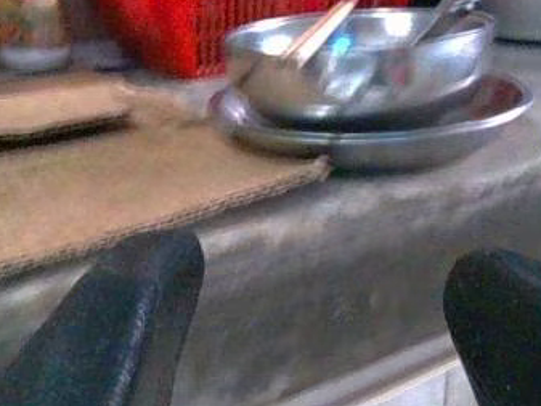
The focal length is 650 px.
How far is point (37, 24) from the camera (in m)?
0.611
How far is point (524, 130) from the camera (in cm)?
38.7
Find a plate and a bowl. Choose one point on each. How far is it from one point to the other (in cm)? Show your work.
Plate: at (448, 148), depth ≈ 31.1 cm
Bowl: at (366, 81), depth ≈ 29.4 cm
Gap in the image plane ≈ 5.0 cm
Depth gap = 31.1 − 29.4 = 1.7 cm
Total distance = √(gap in the image plane² + depth gap²) = √(5.0² + 1.7²) = 5.3 cm
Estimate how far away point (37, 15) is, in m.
0.609
